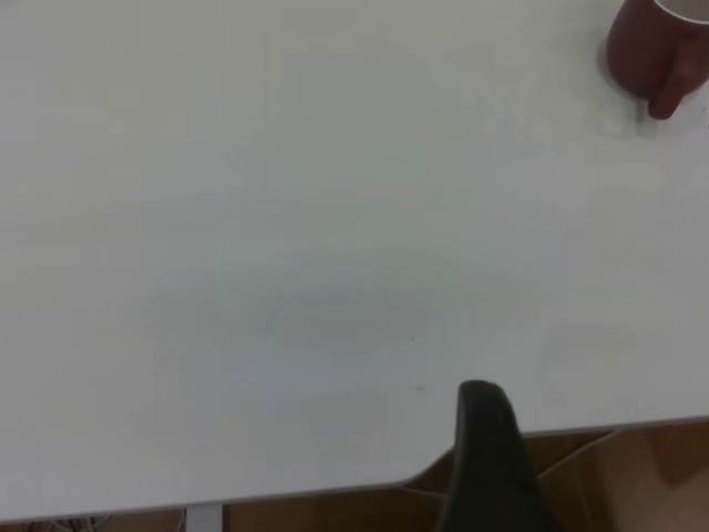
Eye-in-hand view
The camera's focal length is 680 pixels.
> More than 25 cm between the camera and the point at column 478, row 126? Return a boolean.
true
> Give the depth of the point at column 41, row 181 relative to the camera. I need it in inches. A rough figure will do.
21 in
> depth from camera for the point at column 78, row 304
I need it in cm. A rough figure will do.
50 cm
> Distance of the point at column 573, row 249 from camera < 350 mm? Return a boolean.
false
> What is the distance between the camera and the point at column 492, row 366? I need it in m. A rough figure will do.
0.48 m
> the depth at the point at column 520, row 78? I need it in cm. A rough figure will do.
60 cm
